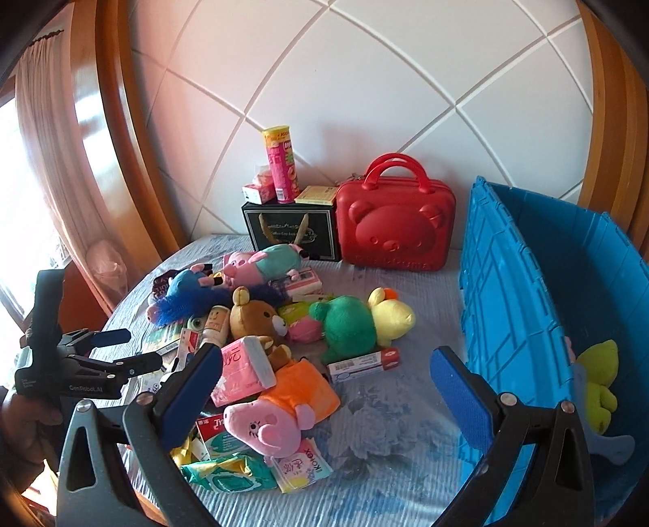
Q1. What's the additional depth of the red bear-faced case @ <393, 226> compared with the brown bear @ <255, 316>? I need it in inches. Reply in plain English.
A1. Measured from the camera, the red bear-faced case @ <393, 226> sits behind the brown bear @ <255, 316> by 3.9 inches.

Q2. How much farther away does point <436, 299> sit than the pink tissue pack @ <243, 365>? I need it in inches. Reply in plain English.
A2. Along the optical axis, point <436, 299> is offset behind the pink tissue pack @ <243, 365> by 9.0 inches.

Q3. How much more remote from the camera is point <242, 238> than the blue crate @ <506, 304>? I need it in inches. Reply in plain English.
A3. Behind the blue crate @ <506, 304>, at a greater camera distance, sits point <242, 238>, by 26.6 inches.

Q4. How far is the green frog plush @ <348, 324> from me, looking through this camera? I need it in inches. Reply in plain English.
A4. The green frog plush @ <348, 324> has a depth from the camera of 17.3 inches.

